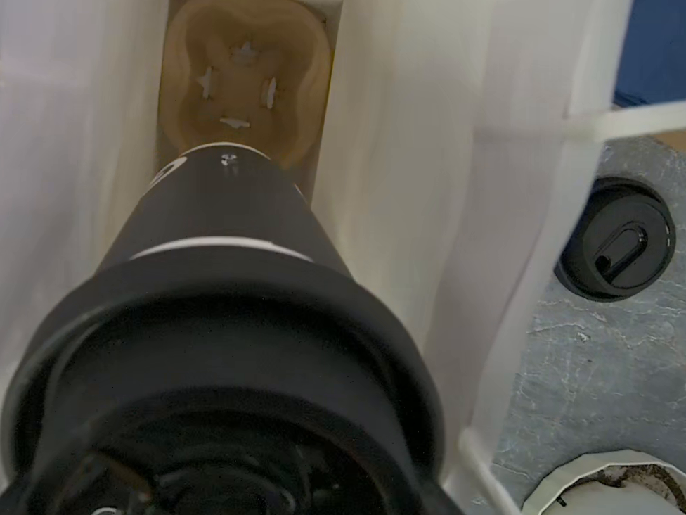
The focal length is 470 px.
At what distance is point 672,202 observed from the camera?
440 mm

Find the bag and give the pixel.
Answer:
(48, 117)

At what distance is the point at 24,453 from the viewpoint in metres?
0.08

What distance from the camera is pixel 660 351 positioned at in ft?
1.54

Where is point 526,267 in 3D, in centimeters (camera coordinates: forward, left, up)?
(11.3, -3.6, -0.1)

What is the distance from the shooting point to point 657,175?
1.414 feet

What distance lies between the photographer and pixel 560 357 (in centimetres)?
44.8

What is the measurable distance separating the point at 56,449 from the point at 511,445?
442 millimetres

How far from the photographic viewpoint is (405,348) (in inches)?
3.41

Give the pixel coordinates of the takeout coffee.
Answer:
[223,219]

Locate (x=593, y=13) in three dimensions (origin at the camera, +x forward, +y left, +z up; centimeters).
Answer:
(10.1, -4.5, 4.3)

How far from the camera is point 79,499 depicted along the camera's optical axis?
0.224 ft

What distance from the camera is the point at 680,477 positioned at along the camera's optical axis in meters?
0.48

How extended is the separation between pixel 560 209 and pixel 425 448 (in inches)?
2.01
